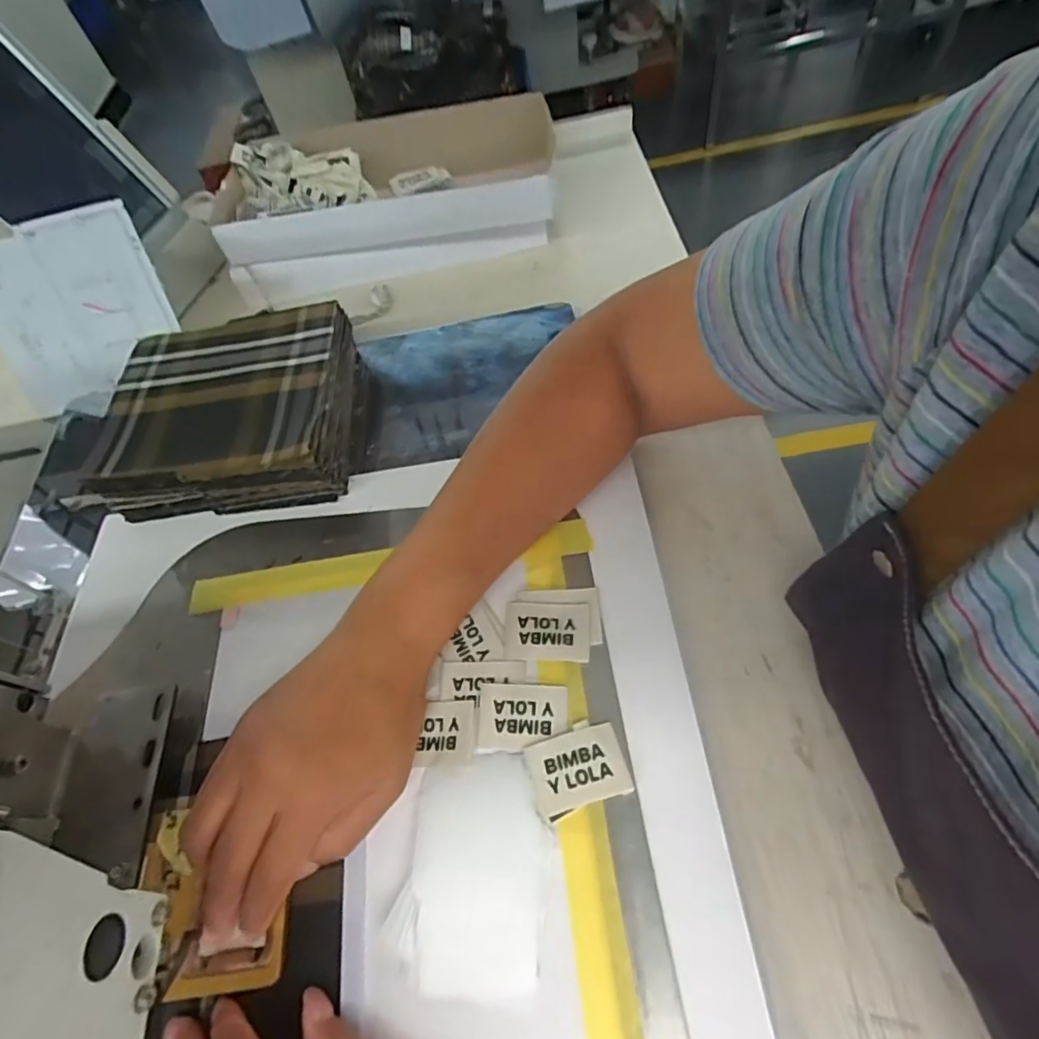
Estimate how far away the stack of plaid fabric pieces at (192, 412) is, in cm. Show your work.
Edges: (60, 498), (352, 461)
Physical size: about 22.3 cm
Size in pixels = sqrt((352 - 60)^2 + (498 - 461)^2) = 294 px
Focal length: about 560 px
Depth = focal length * physical size / size in pixels = 560 * 22.3 / 294 = 42.5 cm
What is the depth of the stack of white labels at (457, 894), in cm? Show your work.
Edges: (482, 755), (455, 1001)
Physical size: about 12.0 cm
Size in pixels = sqrt((482 - 455)^2 + (1001 - 755)^2) = 247 px
Depth = focal length * physical size / size in pixels = 560 * 12.0 / 247 = 27.2 cm
